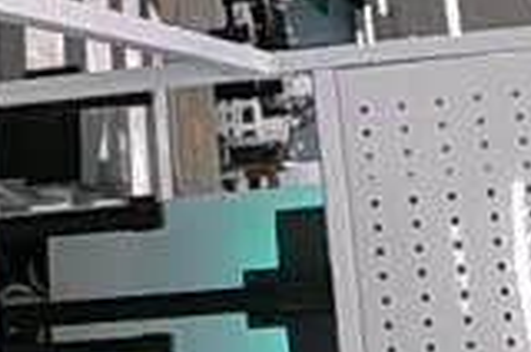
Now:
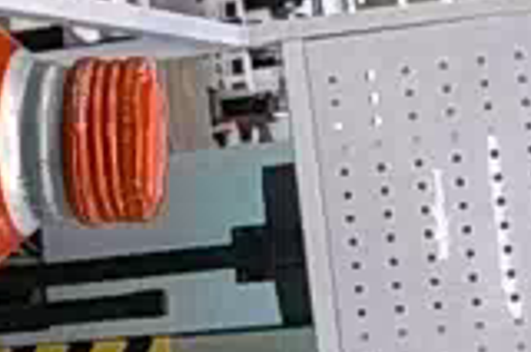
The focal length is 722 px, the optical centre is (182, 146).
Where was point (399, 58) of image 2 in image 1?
[433, 89]
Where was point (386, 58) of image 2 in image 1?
[419, 89]
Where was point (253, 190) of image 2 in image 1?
[267, 233]
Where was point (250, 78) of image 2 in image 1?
[260, 126]
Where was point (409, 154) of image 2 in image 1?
[442, 187]
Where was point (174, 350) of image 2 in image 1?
out of view
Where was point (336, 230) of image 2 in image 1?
[366, 263]
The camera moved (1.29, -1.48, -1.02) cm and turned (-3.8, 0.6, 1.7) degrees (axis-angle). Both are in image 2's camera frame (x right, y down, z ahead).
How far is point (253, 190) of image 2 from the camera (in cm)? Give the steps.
Match in image 1: (267, 233)
Lens distortion: small
Without the rotation = (267, 233) rotated by (3.8, -0.6, -1.7) degrees = (261, 182)
Parallax in x = 261 − 253 = 8 px, too small to triangulate
Depth by eye ≈ 226.4 cm
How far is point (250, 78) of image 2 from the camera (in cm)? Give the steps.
Match in image 1: (260, 126)
Lens distortion: small
Without the rotation = (260, 126) rotated by (3.8, -0.6, -1.7) degrees = (251, 76)
Parallax in y = 76 − 78 = -2 px, too small to triangulate
Depth by eye ≈ 885.7 cm
